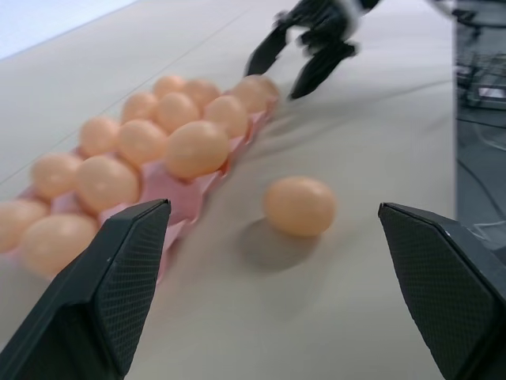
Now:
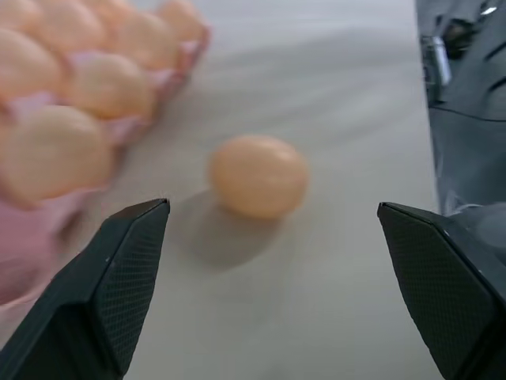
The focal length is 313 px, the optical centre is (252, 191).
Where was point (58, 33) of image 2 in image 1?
[172, 115]
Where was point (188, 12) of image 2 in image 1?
[256, 90]
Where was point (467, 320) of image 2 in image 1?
on the gripper
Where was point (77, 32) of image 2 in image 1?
[183, 113]
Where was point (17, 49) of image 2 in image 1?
[150, 129]
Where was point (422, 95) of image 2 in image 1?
[456, 135]
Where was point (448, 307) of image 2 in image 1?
on the gripper
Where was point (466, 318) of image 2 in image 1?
on the gripper
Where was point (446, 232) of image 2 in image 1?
on the gripper
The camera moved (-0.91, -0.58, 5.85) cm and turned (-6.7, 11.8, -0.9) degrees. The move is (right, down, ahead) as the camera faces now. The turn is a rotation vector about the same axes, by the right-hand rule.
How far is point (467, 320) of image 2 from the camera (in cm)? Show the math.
Match in image 1: it moves with the camera, so can't triangulate
Depth by eye ≈ 6.1 cm
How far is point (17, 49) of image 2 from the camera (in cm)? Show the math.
Match in image 1: (150, 129)
Lens distortion: small
With the camera's turn undone = (150, 129) rotated by (6.7, -11.8, 0.9) degrees = (69, 79)
Shift in x = 69 − 17 = 52 px
Pixels from centre = 69 − 252 = -183 px
Depth = (focal length × move right − pixels from centre × move ahead) ÷ shift = (313 × (-0.91) − (-183) × 5.85) ÷ 52 = (-284.83 − (-1070.55)) ÷ 52 = 785.72 ÷ 52 = 15.1 cm
